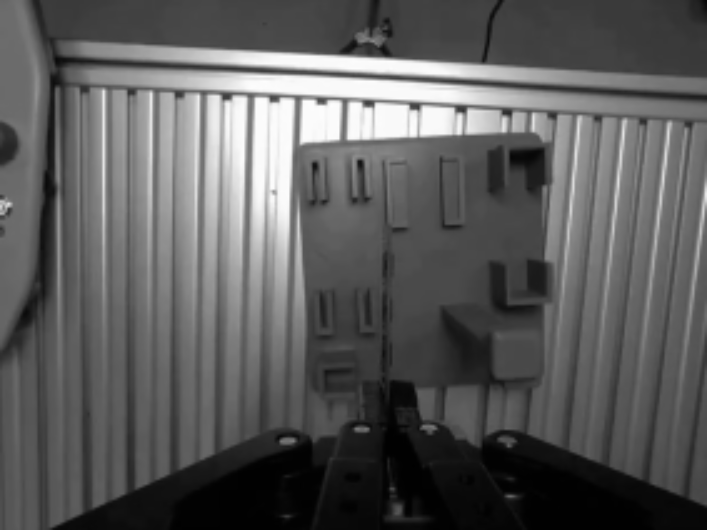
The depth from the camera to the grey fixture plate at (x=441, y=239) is 38.8 cm.
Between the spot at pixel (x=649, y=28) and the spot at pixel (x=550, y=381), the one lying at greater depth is the spot at pixel (x=649, y=28).
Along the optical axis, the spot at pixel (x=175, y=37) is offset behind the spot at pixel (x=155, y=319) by 70.9 cm.
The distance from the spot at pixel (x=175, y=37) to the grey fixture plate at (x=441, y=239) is 102.5 cm.
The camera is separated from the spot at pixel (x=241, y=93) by 38.3 cm.
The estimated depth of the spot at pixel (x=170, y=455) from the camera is 40.2 cm.
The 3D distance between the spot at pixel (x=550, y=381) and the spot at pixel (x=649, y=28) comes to 114.2 cm.
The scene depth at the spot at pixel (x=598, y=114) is 39.3 cm.
